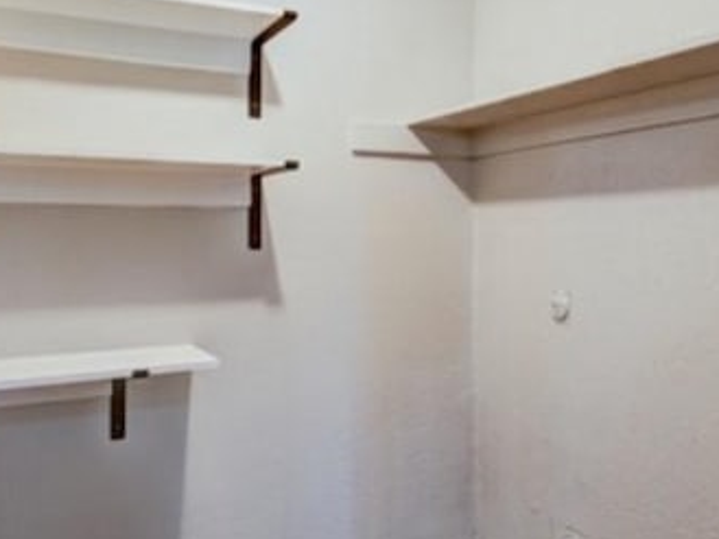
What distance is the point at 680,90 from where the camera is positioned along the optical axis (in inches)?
69.8

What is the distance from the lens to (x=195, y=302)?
1.92 meters

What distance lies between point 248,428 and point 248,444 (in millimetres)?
49

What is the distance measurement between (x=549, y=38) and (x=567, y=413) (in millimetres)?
1185

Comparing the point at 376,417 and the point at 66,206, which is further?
the point at 376,417

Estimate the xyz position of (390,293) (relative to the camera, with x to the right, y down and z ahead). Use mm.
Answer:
(92, 80, 2281)

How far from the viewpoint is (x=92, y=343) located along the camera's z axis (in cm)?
176

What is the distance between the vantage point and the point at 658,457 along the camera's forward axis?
1892 mm

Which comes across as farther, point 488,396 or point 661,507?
point 488,396

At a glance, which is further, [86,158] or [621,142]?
[621,142]

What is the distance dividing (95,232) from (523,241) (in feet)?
4.56

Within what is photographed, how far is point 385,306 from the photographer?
227 centimetres

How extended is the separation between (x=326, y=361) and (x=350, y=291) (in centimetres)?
25

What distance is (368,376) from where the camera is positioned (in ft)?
7.39

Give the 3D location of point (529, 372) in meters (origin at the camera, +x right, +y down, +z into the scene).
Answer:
(0.54, 0.33, 2.26)

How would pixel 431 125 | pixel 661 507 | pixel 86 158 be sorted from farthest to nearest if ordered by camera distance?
pixel 431 125
pixel 661 507
pixel 86 158

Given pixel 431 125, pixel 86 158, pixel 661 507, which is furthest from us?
pixel 431 125

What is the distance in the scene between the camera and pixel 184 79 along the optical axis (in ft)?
6.12

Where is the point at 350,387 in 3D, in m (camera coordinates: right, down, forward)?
(-0.04, 0.40, 2.22)

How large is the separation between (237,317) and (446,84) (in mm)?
1140

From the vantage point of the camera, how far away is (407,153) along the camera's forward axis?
2284mm

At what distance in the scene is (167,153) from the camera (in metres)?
1.72

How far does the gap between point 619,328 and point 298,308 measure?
0.93m
